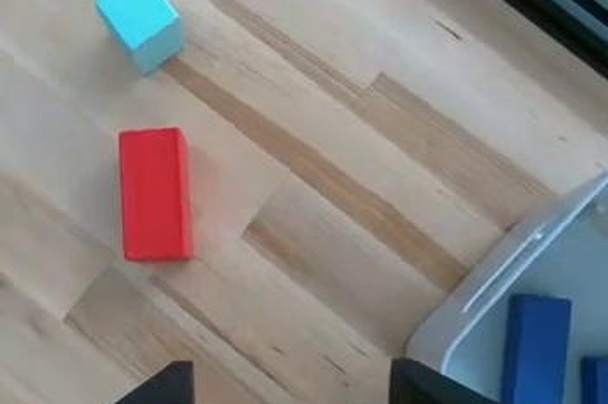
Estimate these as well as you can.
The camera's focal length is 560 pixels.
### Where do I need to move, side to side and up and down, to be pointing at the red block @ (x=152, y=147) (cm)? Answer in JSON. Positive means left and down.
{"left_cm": 5.5, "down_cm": -2.5}

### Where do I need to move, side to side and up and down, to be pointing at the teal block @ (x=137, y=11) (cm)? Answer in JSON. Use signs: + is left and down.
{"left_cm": 6.3, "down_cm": -8.6}

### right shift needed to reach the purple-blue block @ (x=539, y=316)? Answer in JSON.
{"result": true}

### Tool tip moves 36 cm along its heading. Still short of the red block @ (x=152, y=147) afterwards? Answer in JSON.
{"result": false}

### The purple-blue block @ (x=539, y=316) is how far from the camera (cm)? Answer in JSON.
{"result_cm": 27.1}

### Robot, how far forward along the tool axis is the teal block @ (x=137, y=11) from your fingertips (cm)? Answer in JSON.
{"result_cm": 19.7}

